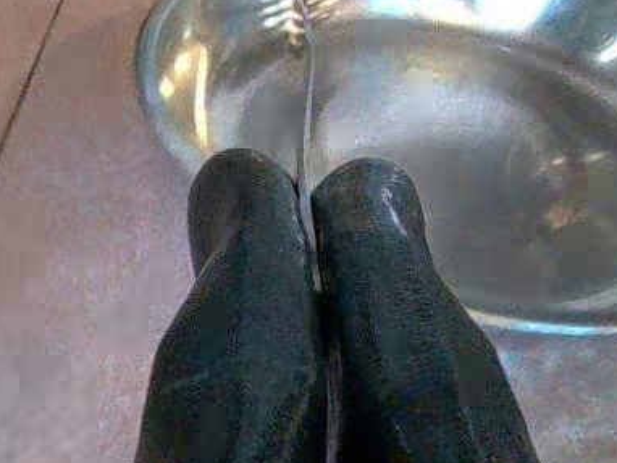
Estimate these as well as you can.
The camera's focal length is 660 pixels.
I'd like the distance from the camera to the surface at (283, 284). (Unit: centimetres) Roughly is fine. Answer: Maybe 7 cm.
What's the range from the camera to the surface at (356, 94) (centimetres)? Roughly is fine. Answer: I'd say 23 cm.
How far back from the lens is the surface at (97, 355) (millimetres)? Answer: 147 mm or so.
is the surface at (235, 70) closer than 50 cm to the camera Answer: yes
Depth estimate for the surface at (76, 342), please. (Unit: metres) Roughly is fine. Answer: Depth: 0.15 m.
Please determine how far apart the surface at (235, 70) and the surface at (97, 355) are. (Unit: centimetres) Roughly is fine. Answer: ~11 cm
